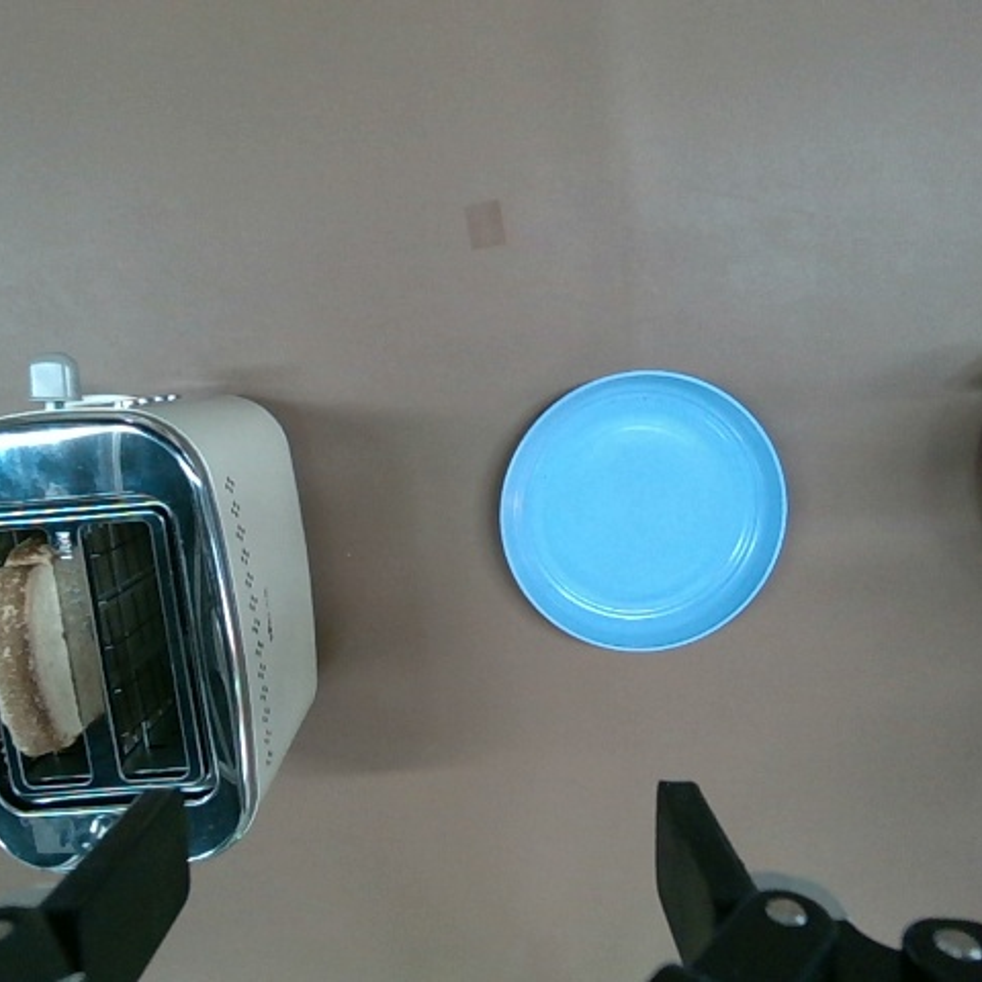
Should an alarm that triggers when the toaster is left of the gripper in the camera view stay silent? no
If the robot turned its wrist camera as little as possible so that the toaster ended up dead centre, would it turn left or right? left
If the image were rotated 180 degrees, which side would the blue plate at (645,502) be on, right or left? left
